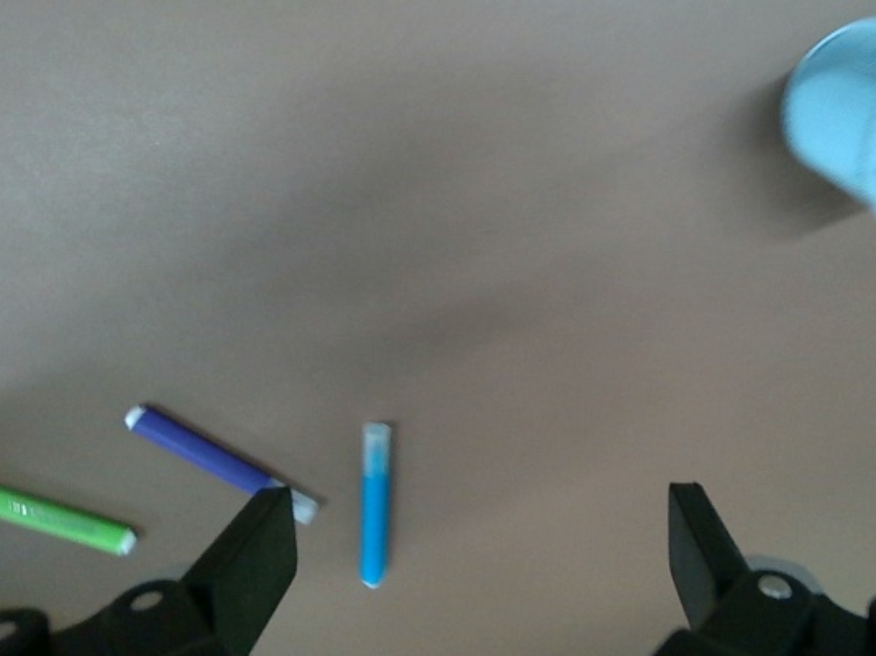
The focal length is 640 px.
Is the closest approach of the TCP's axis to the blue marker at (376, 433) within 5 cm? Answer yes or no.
no
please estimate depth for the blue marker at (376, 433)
41.4 cm or so.
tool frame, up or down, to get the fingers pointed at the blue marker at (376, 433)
Go down.
